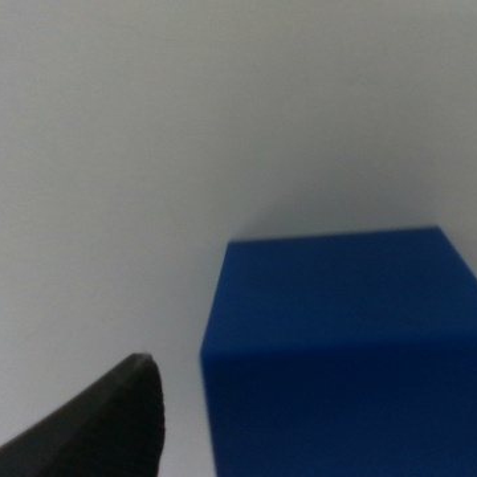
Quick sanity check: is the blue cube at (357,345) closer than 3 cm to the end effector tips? Yes
